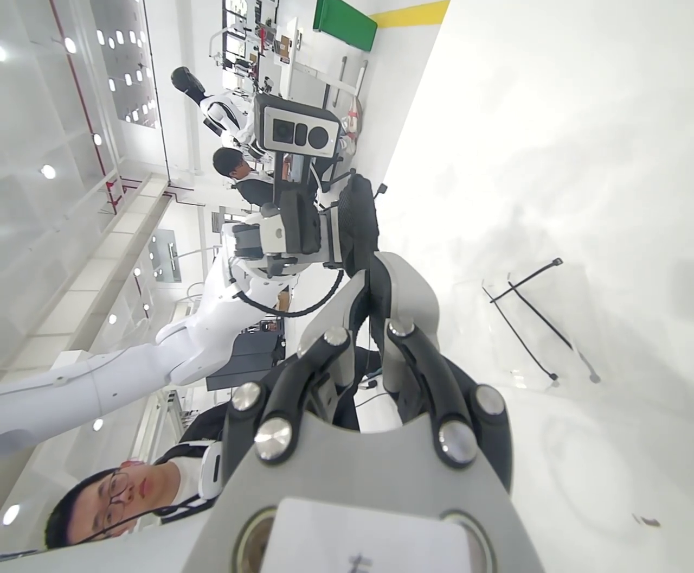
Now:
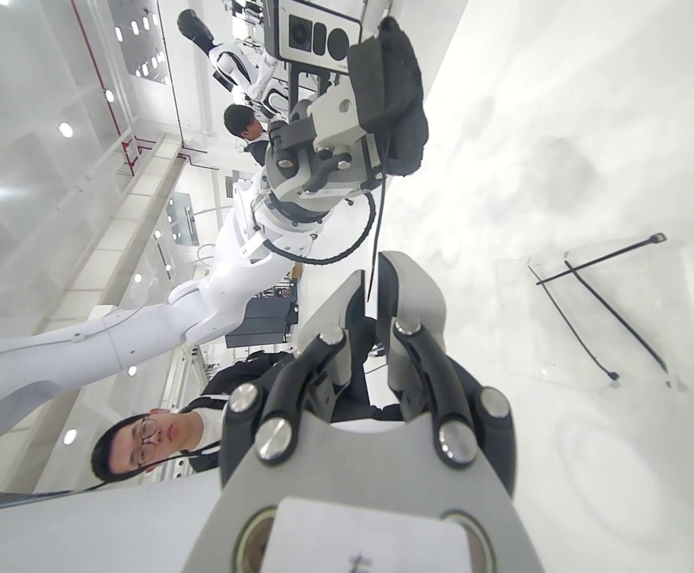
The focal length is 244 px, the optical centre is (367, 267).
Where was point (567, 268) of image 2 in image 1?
[509, 286]
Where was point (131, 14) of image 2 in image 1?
[125, 68]
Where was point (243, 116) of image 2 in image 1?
[232, 158]
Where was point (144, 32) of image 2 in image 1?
[137, 83]
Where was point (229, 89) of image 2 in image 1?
[218, 134]
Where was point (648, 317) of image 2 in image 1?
[570, 324]
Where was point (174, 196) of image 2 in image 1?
[157, 233]
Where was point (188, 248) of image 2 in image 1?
[170, 285]
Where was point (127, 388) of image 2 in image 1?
[90, 446]
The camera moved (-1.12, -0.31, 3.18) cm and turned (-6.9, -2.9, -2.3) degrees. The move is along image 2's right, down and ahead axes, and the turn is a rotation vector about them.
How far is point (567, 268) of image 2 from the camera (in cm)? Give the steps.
In image 1: (509, 286)
Lens distortion: small
Without the rotation = (509, 286) rotated by (6.9, 2.9, 2.3) degrees = (525, 263)
Shift in x = 525 - 567 = -42 px
Pixels from centre = 525 - 367 = 158 px
Depth = (focal length * move right - pixels from centre * move ahead) / shift = (244 * (-1.12) - 158 * 3.18) / (-42) = (-273.28 - 502.44) / (-42) = -775.72 / (-42) = 18.5 cm
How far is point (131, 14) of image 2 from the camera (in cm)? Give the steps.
In image 1: (125, 68)
Lens distortion: small
Without the rotation = (125, 68) rotated by (6.9, 2.9, 2.3) degrees = (132, 15)
Shift in x = 132 - 131 = 1 px, too small to triangulate
Depth by eye: about 431.0 cm
